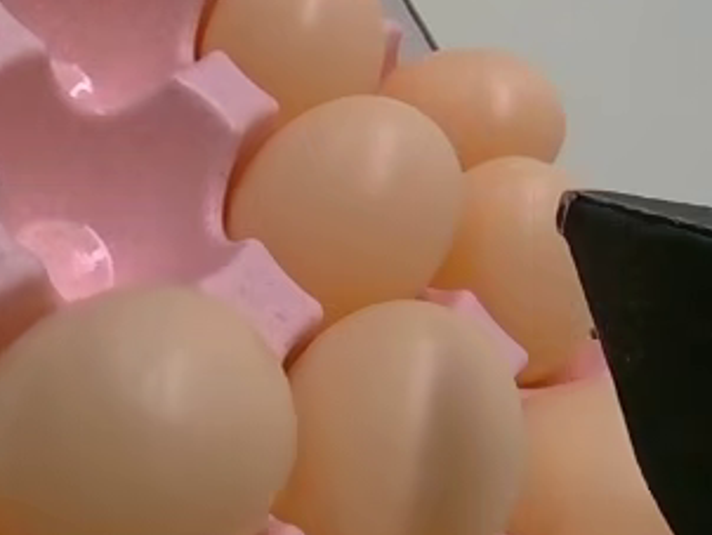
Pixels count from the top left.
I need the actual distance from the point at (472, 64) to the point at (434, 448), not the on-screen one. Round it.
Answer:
10 cm
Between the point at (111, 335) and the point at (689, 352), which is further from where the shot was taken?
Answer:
the point at (111, 335)
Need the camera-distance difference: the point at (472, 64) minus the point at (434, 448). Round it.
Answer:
8 cm
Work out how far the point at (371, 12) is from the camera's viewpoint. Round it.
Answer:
19 cm
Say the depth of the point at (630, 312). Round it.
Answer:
9 cm
